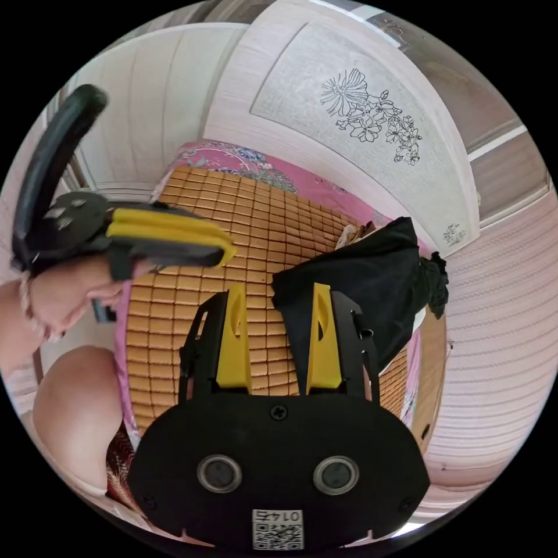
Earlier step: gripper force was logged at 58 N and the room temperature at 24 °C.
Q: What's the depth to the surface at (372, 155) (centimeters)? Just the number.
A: 36.9
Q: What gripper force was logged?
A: 58 N
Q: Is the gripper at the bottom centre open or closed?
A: Open
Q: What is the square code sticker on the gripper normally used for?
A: Being scanned for identification
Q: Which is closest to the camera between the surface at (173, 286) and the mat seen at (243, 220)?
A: surface at (173, 286)
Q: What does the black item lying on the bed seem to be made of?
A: It seems to be made of soft fabric.
